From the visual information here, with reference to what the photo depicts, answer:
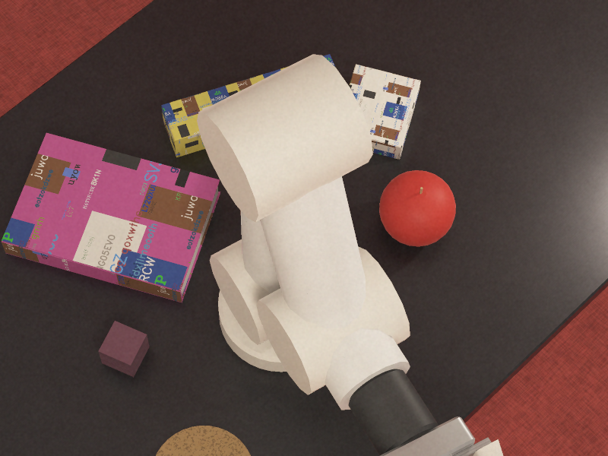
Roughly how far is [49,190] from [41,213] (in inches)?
1.05

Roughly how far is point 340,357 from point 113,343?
26.8cm

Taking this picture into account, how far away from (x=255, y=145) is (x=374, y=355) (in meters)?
0.25

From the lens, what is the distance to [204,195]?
147.5cm

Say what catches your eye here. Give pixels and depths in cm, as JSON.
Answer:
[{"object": "box", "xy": [385, 106], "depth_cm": 152.4}, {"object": "block", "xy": [124, 349], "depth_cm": 140.0}]

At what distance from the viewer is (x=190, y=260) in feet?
4.74

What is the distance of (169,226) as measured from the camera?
4.792 ft

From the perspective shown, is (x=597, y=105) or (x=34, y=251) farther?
(x=597, y=105)

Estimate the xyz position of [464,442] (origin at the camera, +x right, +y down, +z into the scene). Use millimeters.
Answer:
(133, 177, 1222)

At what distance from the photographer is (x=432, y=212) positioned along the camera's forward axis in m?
1.43

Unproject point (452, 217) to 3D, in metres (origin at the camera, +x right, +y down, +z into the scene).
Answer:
(0.146, -0.010, 1.453)

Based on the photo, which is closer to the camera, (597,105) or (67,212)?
(67,212)

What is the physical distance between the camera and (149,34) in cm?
158.6

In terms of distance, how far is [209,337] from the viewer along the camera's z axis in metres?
1.44

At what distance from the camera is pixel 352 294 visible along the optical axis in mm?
1221

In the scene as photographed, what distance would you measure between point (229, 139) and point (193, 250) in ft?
1.30

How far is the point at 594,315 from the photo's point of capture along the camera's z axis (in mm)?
2471
